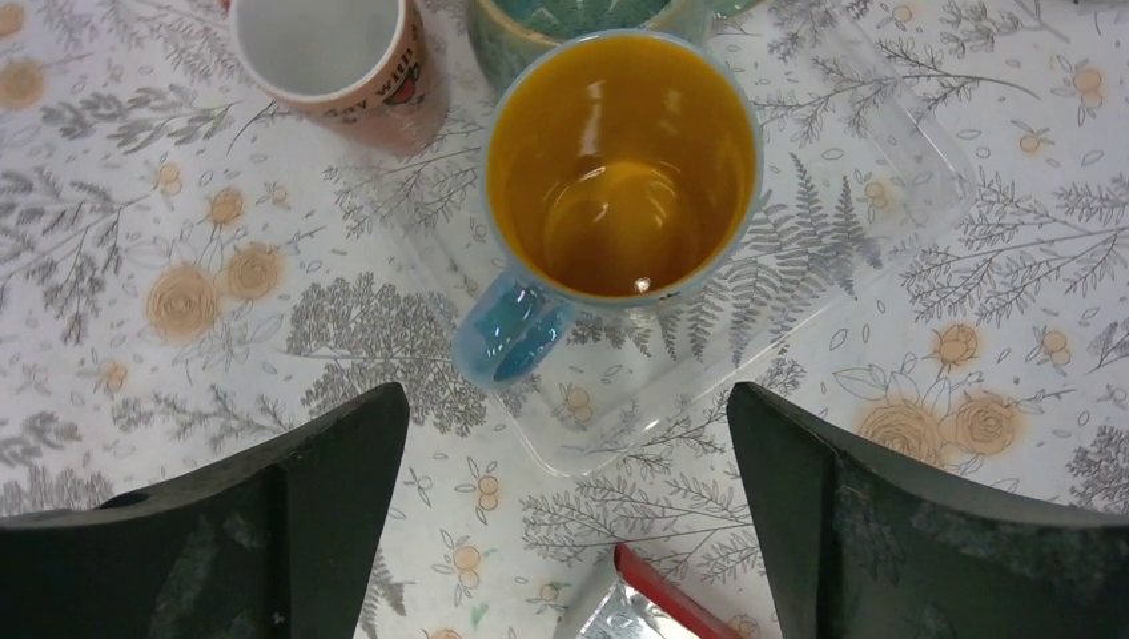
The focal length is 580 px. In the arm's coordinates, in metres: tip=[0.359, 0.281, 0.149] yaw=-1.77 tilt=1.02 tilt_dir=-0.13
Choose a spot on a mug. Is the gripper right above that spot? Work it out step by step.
Mug: pixel (621, 172)
Spot straight below the gripper: (601, 400)
Offset right in the picture ≈ 0.013 m
Offset up in the picture ≈ 0.090 m
Picture right, in the arm's axes = (cos(yaw), sin(yaw)) = (cos(-1.77), sin(-1.77)) = (-0.198, -0.980)
Picture up, in the arm's axes = (-sin(yaw), cos(yaw)) = (0.980, -0.198)
Move = offset right × picture right + offset up × picture up = 0.013 × (-0.198, -0.980) + 0.090 × (0.980, -0.198) = (0.086, -0.031) m
New position = tip + move = (0.359, 0.281) + (0.086, -0.031) = (0.445, 0.250) m
Length of the move = √(0.086² + (-0.031)²) = 0.091 m
Lined up (within 0.02 m)? 0.091 ≥ 0.02, so no
